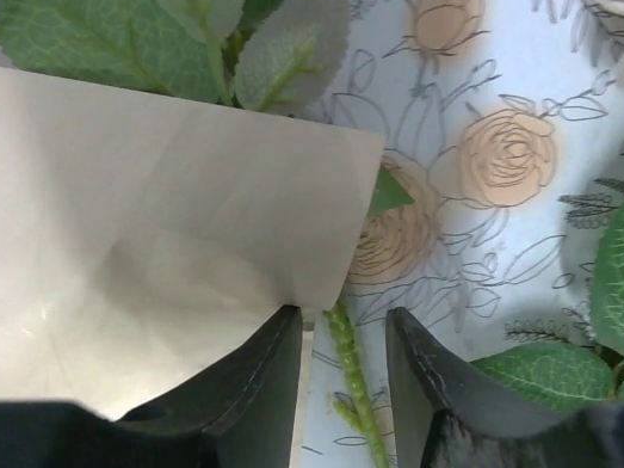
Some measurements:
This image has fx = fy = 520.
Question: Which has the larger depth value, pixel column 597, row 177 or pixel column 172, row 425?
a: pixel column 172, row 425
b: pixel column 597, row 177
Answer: b: pixel column 597, row 177

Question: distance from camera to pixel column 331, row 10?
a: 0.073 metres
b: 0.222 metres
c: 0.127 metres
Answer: c: 0.127 metres

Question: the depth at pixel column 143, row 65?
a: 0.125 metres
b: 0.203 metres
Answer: a: 0.125 metres

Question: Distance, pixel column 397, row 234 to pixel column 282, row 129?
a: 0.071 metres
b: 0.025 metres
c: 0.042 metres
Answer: c: 0.042 metres

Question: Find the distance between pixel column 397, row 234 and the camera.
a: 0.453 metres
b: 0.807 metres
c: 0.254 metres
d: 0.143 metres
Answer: d: 0.143 metres

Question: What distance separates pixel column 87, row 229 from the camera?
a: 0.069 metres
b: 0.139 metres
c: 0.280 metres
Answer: b: 0.139 metres

